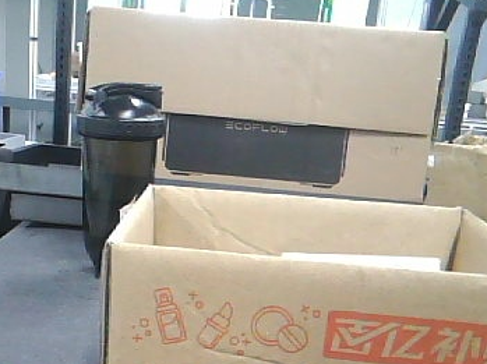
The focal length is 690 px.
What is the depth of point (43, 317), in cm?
63.8
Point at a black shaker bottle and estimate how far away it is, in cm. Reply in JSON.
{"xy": [119, 120], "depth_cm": 67.2}
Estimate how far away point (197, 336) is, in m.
0.323
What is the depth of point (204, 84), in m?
0.898
